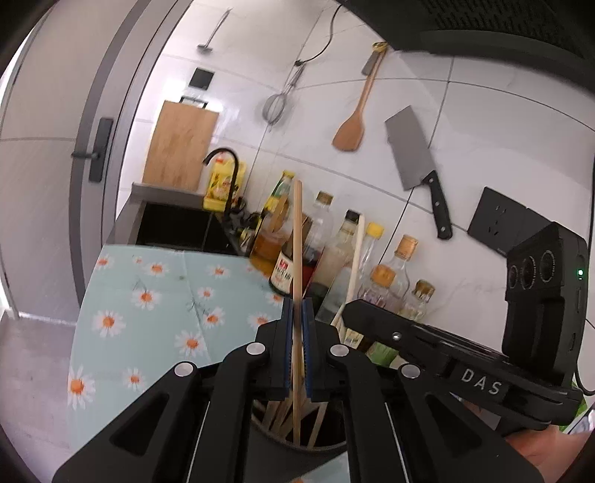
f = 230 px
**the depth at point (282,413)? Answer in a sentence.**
Point (282,413) is at a depth of 16.4 centimetres.

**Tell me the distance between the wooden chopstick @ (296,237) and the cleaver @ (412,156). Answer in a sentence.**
The segment joining the wooden chopstick @ (296,237) and the cleaver @ (412,156) has a length of 37.5 centimetres.

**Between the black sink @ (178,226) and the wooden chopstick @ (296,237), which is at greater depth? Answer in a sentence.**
Of the black sink @ (178,226) and the wooden chopstick @ (296,237), the camera is farther from the black sink.

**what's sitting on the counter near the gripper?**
glass bottles, dark holder with sticks, flowery mat

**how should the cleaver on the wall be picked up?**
Grip it by the black handle and keep the blade away from people.

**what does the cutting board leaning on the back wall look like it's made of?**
It looks like it's made of wood.

